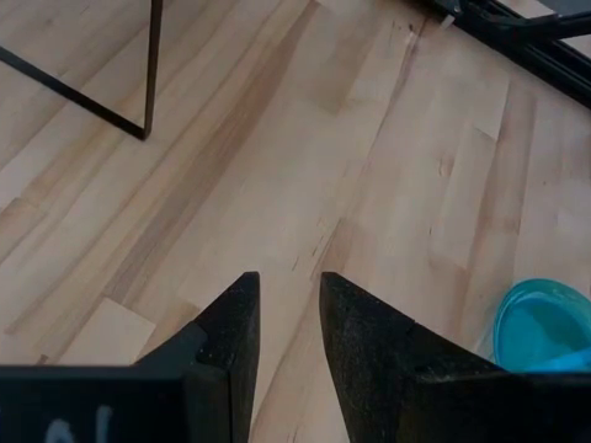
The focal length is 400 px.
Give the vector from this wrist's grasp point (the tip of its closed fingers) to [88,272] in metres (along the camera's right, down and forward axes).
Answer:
(-0.150, 0.017, 0.164)

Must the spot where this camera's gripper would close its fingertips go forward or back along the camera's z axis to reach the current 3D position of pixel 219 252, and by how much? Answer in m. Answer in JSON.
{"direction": "forward", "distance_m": 0.207}

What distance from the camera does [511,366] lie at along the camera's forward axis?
373 mm

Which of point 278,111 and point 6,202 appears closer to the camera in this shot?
point 6,202

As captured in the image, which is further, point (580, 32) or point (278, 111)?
point (580, 32)

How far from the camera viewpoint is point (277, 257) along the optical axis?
33.4cm

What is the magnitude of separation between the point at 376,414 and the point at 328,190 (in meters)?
0.32

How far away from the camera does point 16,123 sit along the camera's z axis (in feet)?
0.98

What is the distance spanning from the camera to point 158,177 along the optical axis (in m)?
0.32

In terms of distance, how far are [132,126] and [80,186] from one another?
0.231 ft

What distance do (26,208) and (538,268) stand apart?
0.48 meters

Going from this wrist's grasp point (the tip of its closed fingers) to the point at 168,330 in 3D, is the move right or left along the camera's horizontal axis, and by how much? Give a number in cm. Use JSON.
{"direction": "left", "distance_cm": 9.2}

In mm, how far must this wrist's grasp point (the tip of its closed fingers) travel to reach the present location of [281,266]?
223

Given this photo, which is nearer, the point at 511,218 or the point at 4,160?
the point at 4,160

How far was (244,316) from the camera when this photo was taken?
0.08 metres

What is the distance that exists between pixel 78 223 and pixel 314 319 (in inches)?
7.78

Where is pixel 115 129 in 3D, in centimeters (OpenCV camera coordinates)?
(-15.3, -7.8, 32.6)

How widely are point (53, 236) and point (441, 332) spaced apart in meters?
0.33

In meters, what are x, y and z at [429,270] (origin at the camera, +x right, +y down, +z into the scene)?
(0.124, 0.046, 0.385)

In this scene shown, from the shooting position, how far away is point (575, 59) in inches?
23.73

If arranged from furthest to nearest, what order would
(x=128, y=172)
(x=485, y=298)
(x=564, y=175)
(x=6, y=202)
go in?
(x=564, y=175)
(x=485, y=298)
(x=128, y=172)
(x=6, y=202)

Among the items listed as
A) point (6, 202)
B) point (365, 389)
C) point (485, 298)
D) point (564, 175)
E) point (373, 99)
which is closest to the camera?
point (365, 389)

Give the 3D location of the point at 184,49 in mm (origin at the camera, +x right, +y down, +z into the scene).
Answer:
(-111, -171, 388)

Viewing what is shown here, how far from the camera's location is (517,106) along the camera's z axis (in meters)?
0.55

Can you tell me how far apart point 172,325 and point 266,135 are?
0.641 ft

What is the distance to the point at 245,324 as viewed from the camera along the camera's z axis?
7.4 cm

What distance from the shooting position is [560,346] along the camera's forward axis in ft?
1.32
